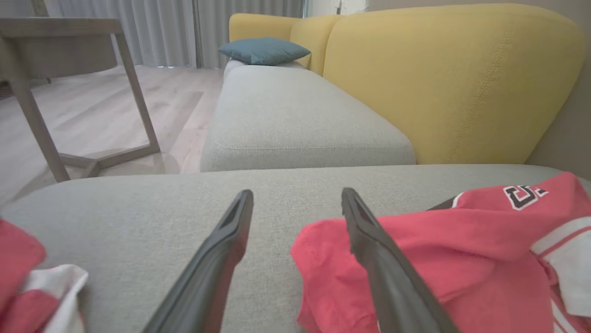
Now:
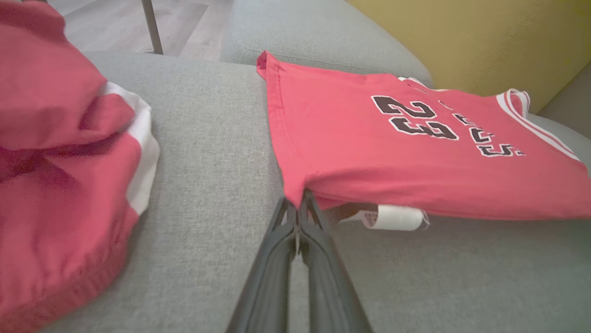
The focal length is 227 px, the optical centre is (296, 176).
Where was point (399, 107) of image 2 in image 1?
hidden
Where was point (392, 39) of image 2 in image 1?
[366, 109]
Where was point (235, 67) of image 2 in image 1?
[198, 186]
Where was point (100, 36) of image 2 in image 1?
[102, 134]
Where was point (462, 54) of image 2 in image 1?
[435, 117]
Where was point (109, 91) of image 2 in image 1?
[28, 286]
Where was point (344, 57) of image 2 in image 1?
[319, 140]
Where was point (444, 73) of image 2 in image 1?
[422, 136]
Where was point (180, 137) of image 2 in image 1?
[114, 308]
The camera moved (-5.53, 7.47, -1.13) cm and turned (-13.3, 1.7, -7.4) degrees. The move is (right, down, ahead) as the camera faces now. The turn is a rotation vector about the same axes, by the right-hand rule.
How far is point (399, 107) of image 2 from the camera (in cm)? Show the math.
Match in image 1: hidden, so can't triangulate
Depth ~ 26.3 cm
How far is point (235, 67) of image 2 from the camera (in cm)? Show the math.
Match in image 1: (198, 186)
Lens distortion: small
Without the rotation = (198, 186) rotated by (13.3, -1.7, 7.4) degrees = (190, 119)
Parallax in y = 119 - 67 = 52 px
Pixels from centre = 119 - 176 = -57 px
Depth = (focal length * move down - pixels from centre * move ahead) / parallax = (227 * 7.47 - (-57) * (-1.13)) / 52 = (1695.69 - 64.41) / 52 = 1631.28 / 52 = 31.4 cm
